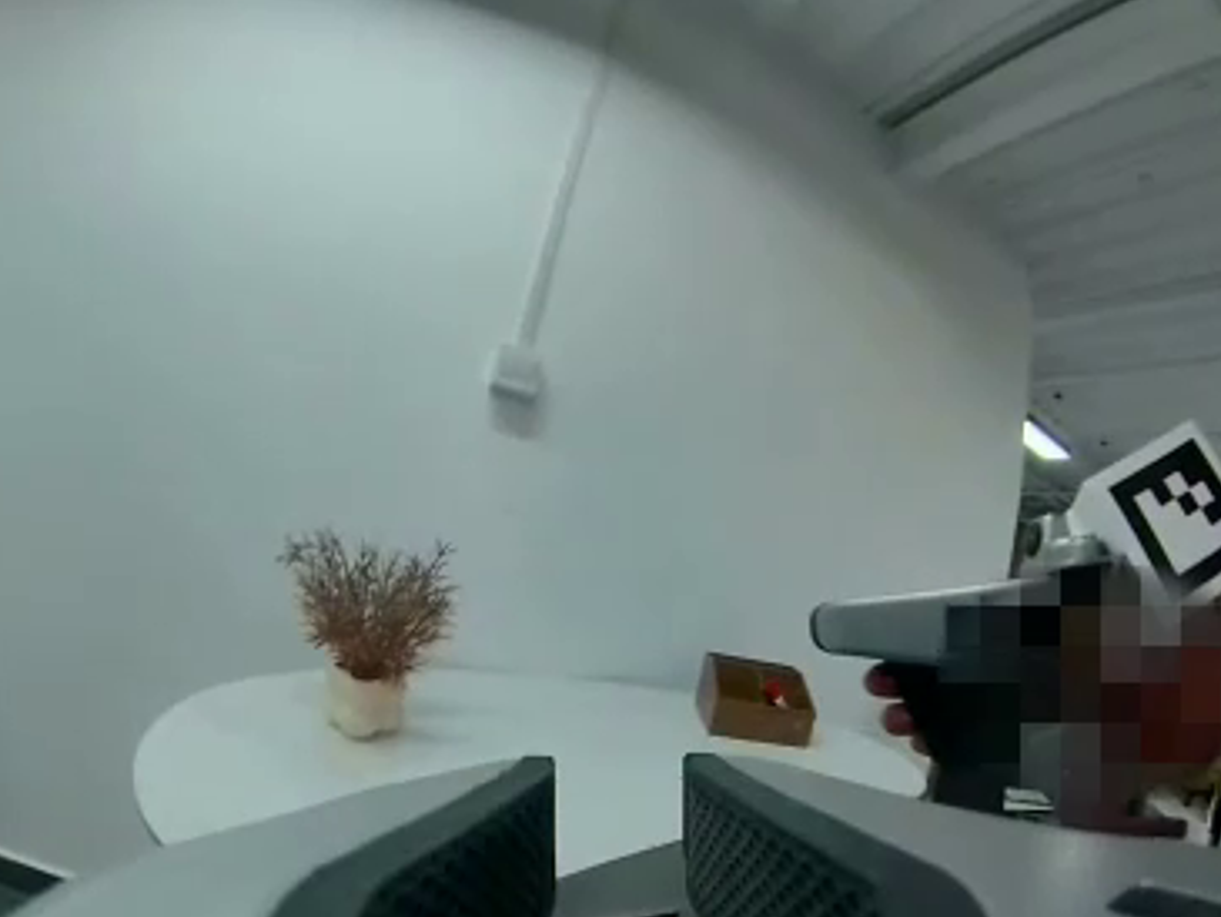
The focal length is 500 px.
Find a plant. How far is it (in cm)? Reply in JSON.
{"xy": [376, 607], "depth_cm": 57.0}
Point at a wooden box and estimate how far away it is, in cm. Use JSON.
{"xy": [757, 704], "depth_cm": 85.4}
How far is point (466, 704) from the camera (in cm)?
78.0
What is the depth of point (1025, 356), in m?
1.730
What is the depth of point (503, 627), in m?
0.971
